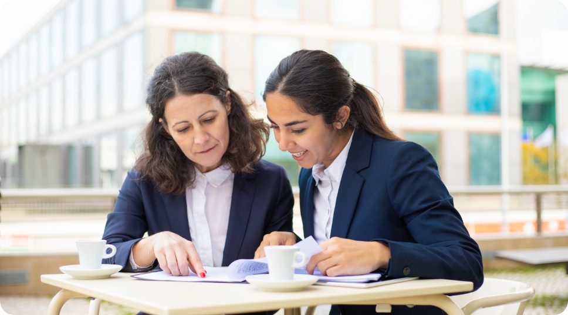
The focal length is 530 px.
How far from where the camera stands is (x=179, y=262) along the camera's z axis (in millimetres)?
1343

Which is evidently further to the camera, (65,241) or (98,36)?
(98,36)

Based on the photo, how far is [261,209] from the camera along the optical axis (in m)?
1.90

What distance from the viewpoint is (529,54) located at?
16750 millimetres

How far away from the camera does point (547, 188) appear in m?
6.18

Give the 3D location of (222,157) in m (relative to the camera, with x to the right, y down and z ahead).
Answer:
(-0.23, 0.00, 1.99)

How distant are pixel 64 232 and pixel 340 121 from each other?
4067mm

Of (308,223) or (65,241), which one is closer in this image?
(308,223)

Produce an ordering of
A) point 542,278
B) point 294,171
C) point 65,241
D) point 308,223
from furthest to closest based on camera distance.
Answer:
point 294,171
point 542,278
point 65,241
point 308,223

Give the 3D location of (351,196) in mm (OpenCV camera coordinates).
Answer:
(203, 117, 1585)

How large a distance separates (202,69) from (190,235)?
0.59 meters

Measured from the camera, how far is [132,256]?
5.03ft

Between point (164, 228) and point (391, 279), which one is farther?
point (164, 228)

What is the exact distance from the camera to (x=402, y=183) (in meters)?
1.48

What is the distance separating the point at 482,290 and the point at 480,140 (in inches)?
545

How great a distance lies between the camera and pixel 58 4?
15.8 metres

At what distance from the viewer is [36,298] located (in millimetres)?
4309

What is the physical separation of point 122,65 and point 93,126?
7.79 feet

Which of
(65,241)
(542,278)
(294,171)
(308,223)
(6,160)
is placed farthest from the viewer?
(6,160)

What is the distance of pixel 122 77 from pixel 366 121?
1162 cm

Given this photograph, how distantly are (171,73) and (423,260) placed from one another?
107cm

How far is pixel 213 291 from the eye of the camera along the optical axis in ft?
3.51

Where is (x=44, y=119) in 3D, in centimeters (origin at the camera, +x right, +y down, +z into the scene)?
(-783, -126, 1728)
